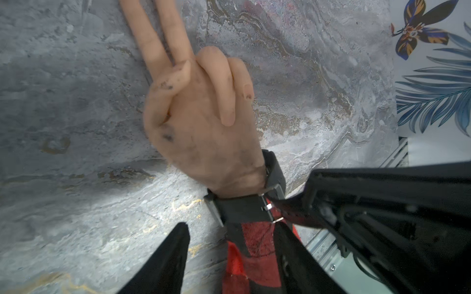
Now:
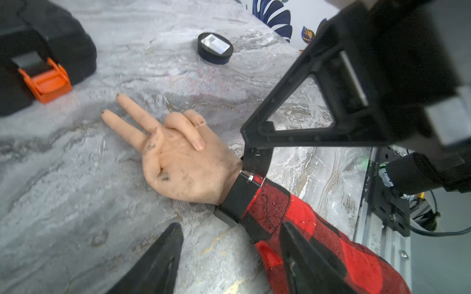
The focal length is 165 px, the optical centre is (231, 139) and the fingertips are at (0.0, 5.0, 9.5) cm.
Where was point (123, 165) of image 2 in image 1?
[114, 54]
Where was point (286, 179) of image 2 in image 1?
[290, 172]
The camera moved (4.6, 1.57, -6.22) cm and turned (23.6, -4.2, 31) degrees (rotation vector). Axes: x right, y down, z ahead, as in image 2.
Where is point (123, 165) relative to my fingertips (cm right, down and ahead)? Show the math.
In image 1: (114, 54)
Lens distortion: small, but non-square pixels can throw off triangulation
Depth ≈ 20.1 cm
Right of the camera ≈ -13.2 cm
Down from the camera ≈ 3.0 cm
Offset = (right, down, depth) − fingertips = (-13.2, 3.0, 20.1) − (0.0, 5.0, 9.5) = (-13.2, -2.0, 10.6) cm
Between the fingers? no
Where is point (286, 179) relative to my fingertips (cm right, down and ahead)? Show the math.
In image 1: (290, 172)
Lens distortion: small
With the camera's turn undone = (290, 172) rotated by (-23.6, 4.2, -31) degrees = (343, 204)
Disparity in x = 343 − 286 = 57 px
Pixels from centre = 343 − 231 = 112 px
Depth = (focal length × move right − pixels from centre × move ahead) ÷ disparity = (165 × 4.6 − 112 × (-6.22)) ÷ 57 = (759 − (-696.64)) ÷ 57 = 1455.64 ÷ 57 = 25.5 cm
Right of the camera ≈ 8.6 cm
Down from the camera ≈ 5.9 cm
Offset = (right, down, depth) − fingertips = (8.6, 5.9, 25.5) − (0.0, 5.0, 9.5) = (8.6, 0.9, 16.0) cm
Between the fingers? no
